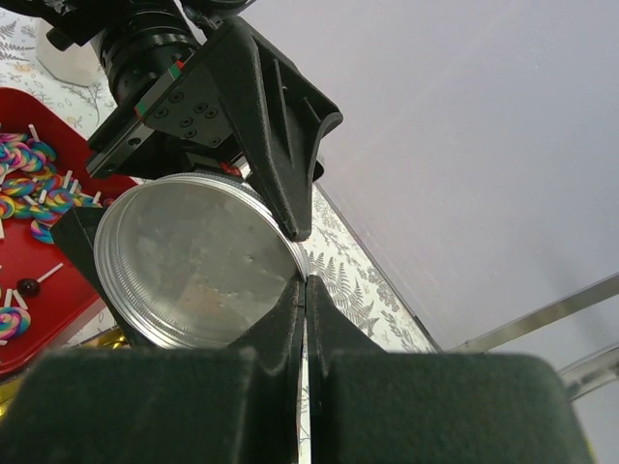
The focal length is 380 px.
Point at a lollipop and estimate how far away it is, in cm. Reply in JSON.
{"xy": [15, 319], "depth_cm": 26.7}
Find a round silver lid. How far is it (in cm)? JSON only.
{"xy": [194, 258], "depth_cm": 15.7}
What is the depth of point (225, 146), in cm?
22.1
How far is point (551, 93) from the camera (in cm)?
47.2
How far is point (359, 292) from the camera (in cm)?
55.3
